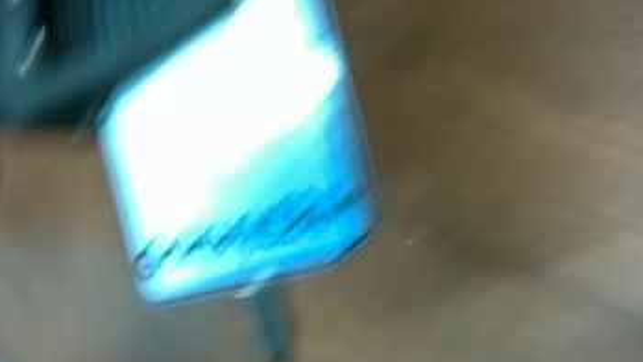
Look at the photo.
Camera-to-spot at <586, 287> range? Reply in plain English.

From where the picture was taken, the spot at <586, 287> is about 25.5 centimeters away.

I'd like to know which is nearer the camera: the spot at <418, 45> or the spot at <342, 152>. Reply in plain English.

Looking at the spot at <418, 45> and the spot at <342, 152>, what sits nearer the lens is the spot at <342, 152>.

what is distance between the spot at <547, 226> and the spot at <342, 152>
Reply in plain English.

The spot at <547, 226> and the spot at <342, 152> sit about 14.9 centimeters from each other.

